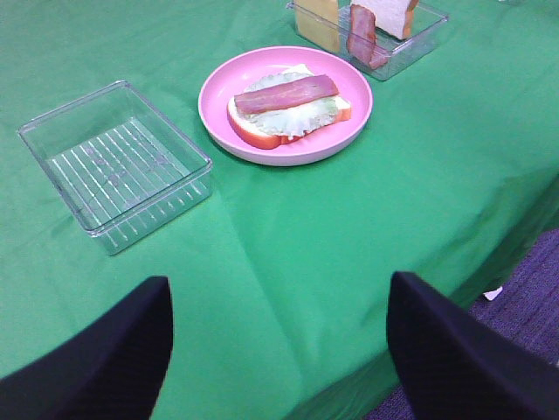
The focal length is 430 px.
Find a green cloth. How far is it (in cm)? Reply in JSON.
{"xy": [443, 192], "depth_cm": 46.0}
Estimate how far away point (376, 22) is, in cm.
66.3
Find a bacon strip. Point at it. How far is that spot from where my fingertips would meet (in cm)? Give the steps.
Where the fingertips would meet: at (277, 304), depth ≈ 12.1 cm
Bacon strip: at (307, 89), depth ≈ 52.5 cm
Forward = object depth - fingertip depth = 52.5 - 12.1 = 40.4 cm
Right of the fingertips ≈ 3.7 cm
Down from the fingertips ≈ -15.5 cm
Distance = √(forward² + right² + down²) = √(40.4² + 3.7² + (-15.5)²) = 43.4 cm
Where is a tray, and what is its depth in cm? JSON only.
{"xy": [125, 170], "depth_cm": 49.1}
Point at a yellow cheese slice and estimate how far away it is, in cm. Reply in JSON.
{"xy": [317, 31], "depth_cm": 62.9}
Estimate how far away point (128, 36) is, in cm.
68.1
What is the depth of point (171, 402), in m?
0.334
